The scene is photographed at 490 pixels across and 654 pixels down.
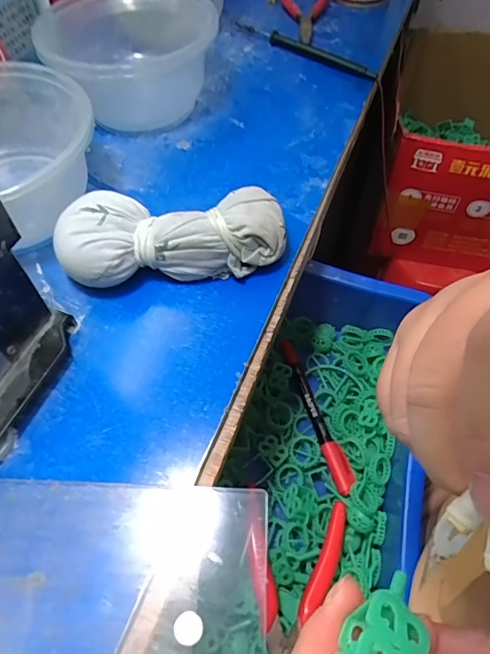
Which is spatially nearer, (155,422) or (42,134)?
(155,422)

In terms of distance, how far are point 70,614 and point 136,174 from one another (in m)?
0.28

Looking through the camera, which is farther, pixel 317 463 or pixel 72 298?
pixel 317 463

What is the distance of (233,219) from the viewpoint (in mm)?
263

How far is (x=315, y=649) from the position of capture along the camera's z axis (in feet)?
0.44

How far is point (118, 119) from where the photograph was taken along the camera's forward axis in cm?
40.6

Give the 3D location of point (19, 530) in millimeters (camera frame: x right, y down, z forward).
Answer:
(-104, 94, 209)

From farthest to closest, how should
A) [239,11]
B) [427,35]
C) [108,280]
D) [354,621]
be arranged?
[427,35], [239,11], [108,280], [354,621]

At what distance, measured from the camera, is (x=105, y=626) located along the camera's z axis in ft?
0.62

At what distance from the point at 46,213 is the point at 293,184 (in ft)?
0.57

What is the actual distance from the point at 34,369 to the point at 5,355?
0.051 ft

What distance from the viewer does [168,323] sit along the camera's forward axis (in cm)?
27.4

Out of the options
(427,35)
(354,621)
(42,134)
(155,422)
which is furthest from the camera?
(427,35)

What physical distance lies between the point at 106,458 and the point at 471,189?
509mm

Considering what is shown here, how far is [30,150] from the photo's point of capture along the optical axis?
0.34 metres

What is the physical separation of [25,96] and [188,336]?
0.21 metres

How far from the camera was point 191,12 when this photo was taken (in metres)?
0.37

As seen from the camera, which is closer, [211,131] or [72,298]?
[72,298]

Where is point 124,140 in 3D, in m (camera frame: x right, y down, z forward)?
(-0.097, -0.150, 0.368)

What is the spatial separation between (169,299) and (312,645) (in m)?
0.20

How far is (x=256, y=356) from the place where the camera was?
10.49 inches

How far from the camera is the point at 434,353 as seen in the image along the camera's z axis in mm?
121

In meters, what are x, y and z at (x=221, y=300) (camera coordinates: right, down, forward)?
(-0.015, -0.016, 0.282)
